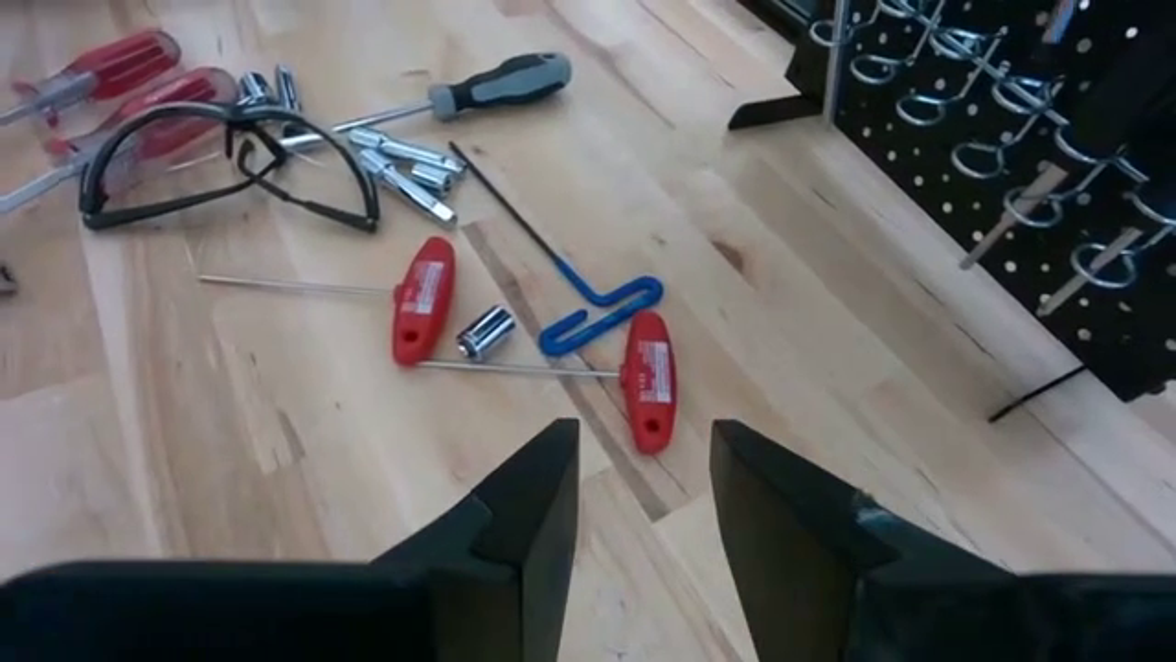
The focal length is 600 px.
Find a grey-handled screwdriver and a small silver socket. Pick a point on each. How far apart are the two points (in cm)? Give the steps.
Grey-handled screwdriver: pixel (497, 83), depth ≈ 39.2 cm
Small silver socket: pixel (486, 331), depth ≈ 28.7 cm
Offset across the image ≈ 16.5 cm
Depth offset = 39.2 − 28.7 = 10.5 cm
Total distance = √(offset across the image² + depth offset²) = √(16.5² + 10.5²) = 19.6 cm
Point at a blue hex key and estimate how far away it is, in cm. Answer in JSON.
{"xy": [598, 313], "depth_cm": 31.8}
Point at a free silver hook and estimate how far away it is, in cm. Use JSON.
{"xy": [978, 162], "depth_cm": 31.9}
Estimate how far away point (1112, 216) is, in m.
0.264
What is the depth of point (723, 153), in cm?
41.6
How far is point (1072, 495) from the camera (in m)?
0.293
